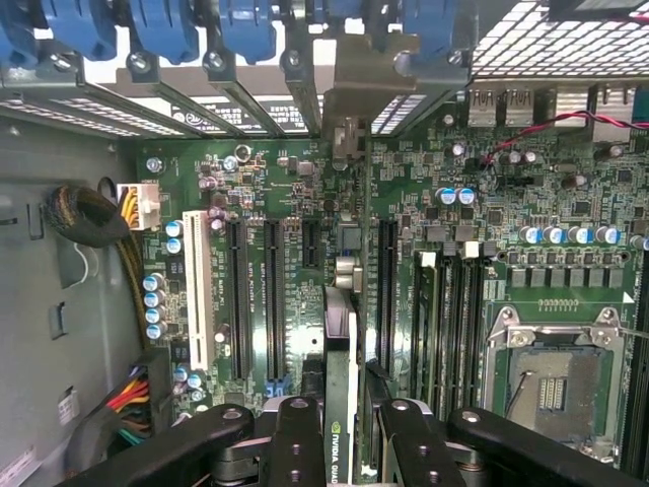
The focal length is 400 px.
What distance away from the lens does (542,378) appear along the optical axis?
224 millimetres

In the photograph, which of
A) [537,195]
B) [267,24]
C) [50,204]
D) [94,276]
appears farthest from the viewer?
[537,195]

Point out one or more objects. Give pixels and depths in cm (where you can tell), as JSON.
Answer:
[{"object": "motherboard", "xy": [284, 192], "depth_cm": 21.6}, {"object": "gpu", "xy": [341, 356]}]

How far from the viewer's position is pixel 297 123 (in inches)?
7.03

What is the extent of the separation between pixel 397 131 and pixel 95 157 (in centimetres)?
14.7

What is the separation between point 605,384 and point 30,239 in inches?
11.54

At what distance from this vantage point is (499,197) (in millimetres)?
212

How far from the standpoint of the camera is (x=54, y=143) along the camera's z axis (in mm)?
163

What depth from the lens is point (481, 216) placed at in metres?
0.214

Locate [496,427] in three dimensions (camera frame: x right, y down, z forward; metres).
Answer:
(0.040, 0.041, 0.091)

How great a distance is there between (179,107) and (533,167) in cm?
17.6

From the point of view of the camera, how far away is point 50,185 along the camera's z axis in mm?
162

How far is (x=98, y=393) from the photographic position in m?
0.194

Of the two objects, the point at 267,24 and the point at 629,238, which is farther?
the point at 629,238

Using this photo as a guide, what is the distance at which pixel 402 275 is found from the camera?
0.219m

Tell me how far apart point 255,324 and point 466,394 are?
5.00 inches

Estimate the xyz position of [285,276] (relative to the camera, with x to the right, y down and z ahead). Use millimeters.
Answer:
(-21, 16, 221)

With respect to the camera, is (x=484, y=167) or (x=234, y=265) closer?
(x=484, y=167)
